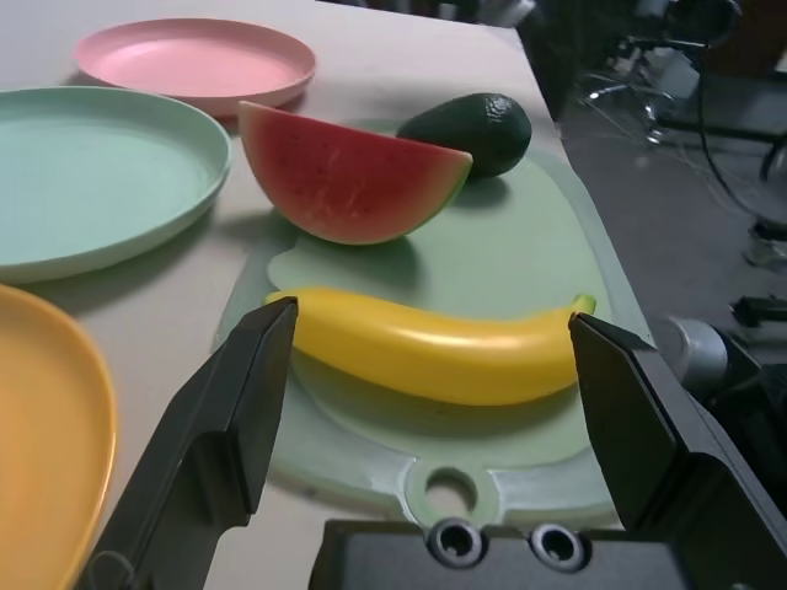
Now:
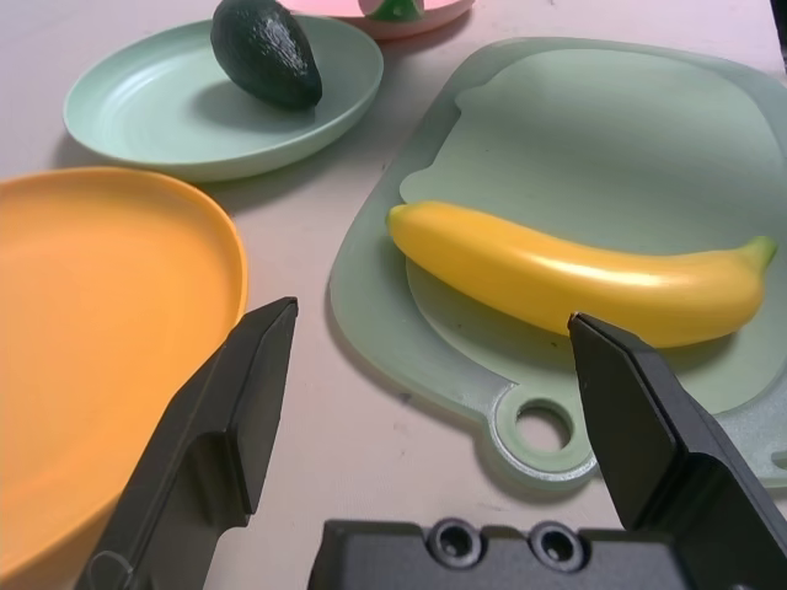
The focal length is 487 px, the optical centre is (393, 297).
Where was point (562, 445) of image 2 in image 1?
[469, 509]
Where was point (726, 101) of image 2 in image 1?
[530, 177]
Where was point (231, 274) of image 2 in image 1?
[91, 390]
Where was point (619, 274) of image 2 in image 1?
[490, 341]
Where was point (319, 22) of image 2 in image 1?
[152, 103]
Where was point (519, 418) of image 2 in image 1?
[427, 490]
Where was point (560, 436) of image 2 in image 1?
[465, 502]
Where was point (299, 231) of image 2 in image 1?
[162, 328]
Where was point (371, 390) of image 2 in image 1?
[275, 492]
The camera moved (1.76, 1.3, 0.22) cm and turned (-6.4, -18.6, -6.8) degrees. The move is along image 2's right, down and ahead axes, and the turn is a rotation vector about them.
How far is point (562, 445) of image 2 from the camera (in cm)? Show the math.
In image 1: (469, 509)
Lens distortion: small
Without the rotation = (469, 509) rotated by (6.4, 18.6, 6.8) degrees = (613, 482)
Shift in x = 613 - 562 = 51 px
Pixels from centre = 613 - 393 = 220 px
Depth = (focal length · move right - pixels from centre · move ahead) / shift = (487 · 1.76 - 220 · 0.22) / 51 = (857.12 - 48.4) / 51 = 808.72 / 51 = 15.9 cm
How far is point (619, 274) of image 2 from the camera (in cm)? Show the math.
In image 1: (490, 341)
Lens distortion: small
Without the rotation = (490, 341) rotated by (6.4, 18.6, 6.8) degrees = (668, 311)
Shift in x = 668 - 619 = 49 px
Pixels from centre = 668 - 393 = 275 px
Depth = (focal length · move right - pixels from centre · move ahead) / shift = (487 · 1.76 - 275 · 0.22) / 49 = (857.12 - 60.5) / 49 = 796.62 / 49 = 16.3 cm
